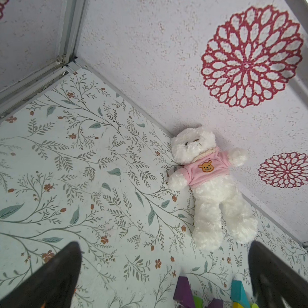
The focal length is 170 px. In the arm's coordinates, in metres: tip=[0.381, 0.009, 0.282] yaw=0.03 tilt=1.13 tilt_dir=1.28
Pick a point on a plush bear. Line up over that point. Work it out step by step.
Plush bear: at (211, 203)
Where the gripper would land: (75, 263)
Offset right in the image ≈ 0.277 m
Offset up in the image ≈ 0.126 m
Image right, in the arm's axes = (cos(yaw), sin(yaw)) = (cos(0.03), sin(0.03)) = (1.000, 0.030)
Image up, in the arm's axes = (-sin(yaw), cos(yaw)) = (-0.030, 1.000)
Move = offset right × image right + offset up × image up = 0.277 × (1.000, 0.030) + 0.126 × (-0.030, 1.000) = (0.273, 0.134) m
Goal = tip + move = (0.381, 0.009) + (0.273, 0.134) = (0.654, 0.143) m
Length of the move = √(0.273² + 0.134²) = 0.304 m
Lined up already (within 0.02 m)? 0.304 ≥ 0.02, so no
